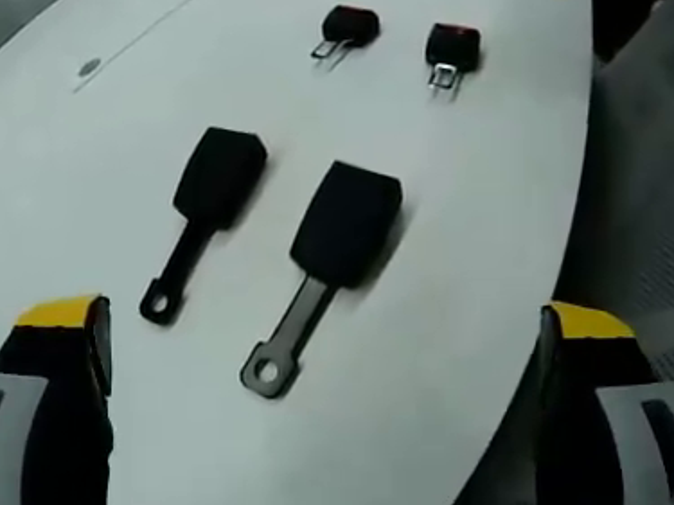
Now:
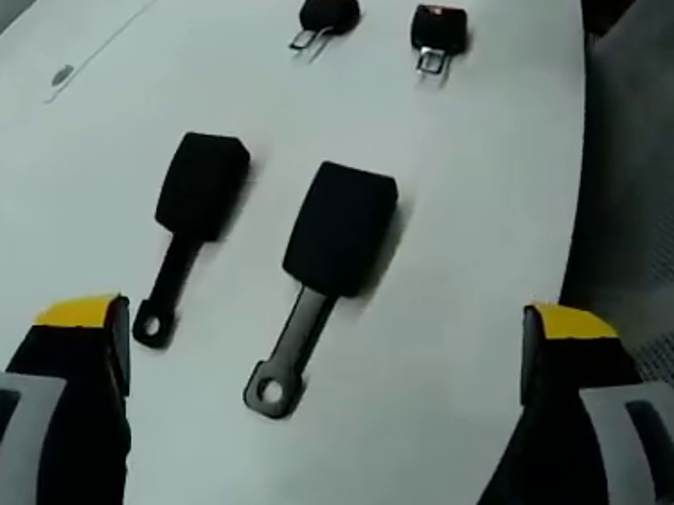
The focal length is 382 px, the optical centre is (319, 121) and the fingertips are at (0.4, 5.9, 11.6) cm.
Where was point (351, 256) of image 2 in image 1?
[354, 250]
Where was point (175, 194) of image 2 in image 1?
[193, 184]
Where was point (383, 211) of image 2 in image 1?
[387, 210]
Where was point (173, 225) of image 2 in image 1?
[189, 212]
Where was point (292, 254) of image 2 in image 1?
[299, 244]
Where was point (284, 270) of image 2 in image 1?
[291, 258]
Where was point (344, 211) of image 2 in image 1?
[350, 207]
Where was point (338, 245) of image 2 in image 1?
[343, 239]
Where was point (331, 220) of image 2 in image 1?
[338, 215]
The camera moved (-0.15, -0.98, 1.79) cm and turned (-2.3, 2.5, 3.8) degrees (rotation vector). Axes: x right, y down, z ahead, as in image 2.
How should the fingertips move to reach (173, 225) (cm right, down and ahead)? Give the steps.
In image 1: (189, 212)
Lens distortion: too large to triangulate
Estimated depth ≈ 23.4 cm
Right of the camera ≈ -9.7 cm
Down from the camera ≈ 6.9 cm
Offset = (right, down, depth) − fingertips = (-9.7, 6.9, 23.4) − (0.4, 5.9, 11.6) = (-10.1, 1.0, 11.8) cm
Between the fingers? no
